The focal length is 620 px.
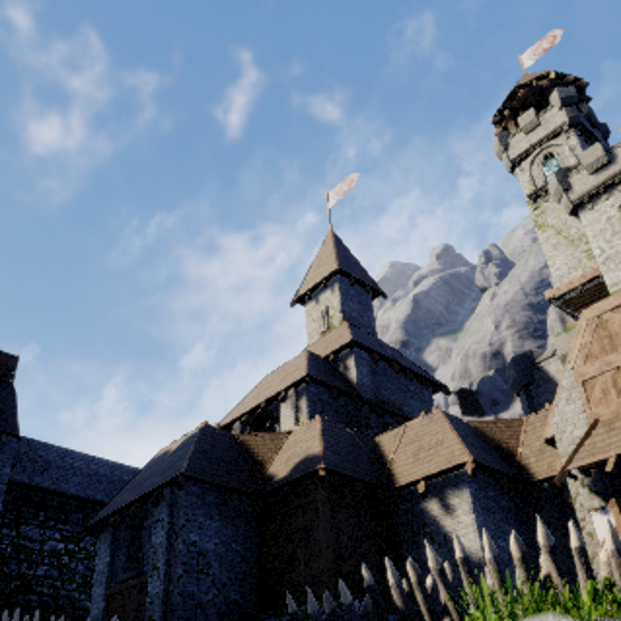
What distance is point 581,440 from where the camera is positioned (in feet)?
53.3

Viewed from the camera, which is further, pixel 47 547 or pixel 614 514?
pixel 47 547

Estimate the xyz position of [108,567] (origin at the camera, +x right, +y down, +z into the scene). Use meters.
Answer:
(-6.99, 8.92, 20.07)

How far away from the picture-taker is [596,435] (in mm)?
16183

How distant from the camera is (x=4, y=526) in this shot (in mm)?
28420

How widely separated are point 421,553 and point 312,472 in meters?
4.14

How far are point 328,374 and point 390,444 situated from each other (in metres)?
5.84

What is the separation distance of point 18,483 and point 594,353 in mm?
26423

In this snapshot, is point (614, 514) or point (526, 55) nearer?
point (614, 514)

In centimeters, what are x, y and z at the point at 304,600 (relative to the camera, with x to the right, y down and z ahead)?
(-20, 829, 1704)

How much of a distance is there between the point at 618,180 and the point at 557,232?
20.4 feet

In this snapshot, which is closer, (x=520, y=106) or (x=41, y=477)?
(x=41, y=477)

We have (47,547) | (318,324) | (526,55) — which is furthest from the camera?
(526,55)

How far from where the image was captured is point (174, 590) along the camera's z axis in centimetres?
1696

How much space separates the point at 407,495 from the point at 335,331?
45.6 ft

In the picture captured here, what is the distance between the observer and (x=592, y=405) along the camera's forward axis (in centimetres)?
1693

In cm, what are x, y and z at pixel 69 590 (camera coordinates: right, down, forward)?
(-1218, 1422, 2903)

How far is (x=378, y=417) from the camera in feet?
90.1

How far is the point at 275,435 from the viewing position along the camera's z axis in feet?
76.2

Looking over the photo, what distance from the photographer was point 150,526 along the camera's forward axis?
19.3 m

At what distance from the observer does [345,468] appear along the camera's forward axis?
1922 centimetres

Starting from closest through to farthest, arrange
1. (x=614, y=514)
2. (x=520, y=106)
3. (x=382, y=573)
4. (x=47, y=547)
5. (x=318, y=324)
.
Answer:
(x=614, y=514), (x=382, y=573), (x=47, y=547), (x=318, y=324), (x=520, y=106)

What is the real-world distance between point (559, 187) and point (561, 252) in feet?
15.5
